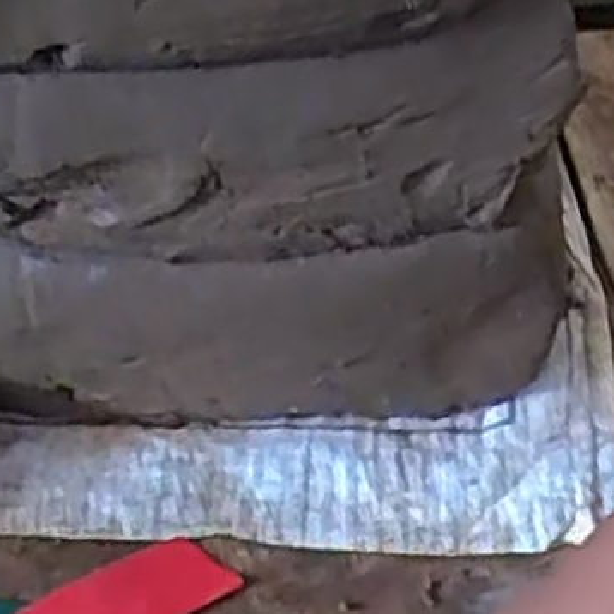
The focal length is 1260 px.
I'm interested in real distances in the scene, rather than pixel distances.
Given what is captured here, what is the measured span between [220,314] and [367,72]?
0.517ft

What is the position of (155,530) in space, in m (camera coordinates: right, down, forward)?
(-0.076, 0.113, 0.633)

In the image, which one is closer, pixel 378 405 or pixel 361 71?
pixel 361 71

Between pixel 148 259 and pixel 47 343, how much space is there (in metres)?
0.086

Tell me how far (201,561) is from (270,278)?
0.146 m

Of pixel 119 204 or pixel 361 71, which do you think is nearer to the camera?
pixel 361 71

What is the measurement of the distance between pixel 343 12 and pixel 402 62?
0.037 metres

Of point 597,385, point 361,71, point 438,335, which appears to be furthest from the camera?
point 597,385

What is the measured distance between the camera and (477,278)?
590 millimetres

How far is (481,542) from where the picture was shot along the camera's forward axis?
61.8cm

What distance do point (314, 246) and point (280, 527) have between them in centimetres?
15.0

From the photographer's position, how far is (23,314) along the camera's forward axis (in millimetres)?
608

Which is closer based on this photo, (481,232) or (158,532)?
(481,232)

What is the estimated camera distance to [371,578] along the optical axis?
1.999 ft

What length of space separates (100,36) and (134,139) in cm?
5.7

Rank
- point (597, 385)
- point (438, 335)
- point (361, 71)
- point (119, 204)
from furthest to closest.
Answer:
point (597, 385)
point (438, 335)
point (119, 204)
point (361, 71)

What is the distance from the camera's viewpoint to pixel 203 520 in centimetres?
63.3

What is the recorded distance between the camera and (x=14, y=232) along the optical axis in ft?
1.930

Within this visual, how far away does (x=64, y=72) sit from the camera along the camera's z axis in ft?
1.661

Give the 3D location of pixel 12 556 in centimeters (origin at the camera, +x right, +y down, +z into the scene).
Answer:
(-14.8, 12.5, 63.1)

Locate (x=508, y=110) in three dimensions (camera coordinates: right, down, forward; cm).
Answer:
(8.4, -8.2, 52.6)

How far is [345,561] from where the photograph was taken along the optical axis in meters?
0.616

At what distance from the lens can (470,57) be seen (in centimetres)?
50.3
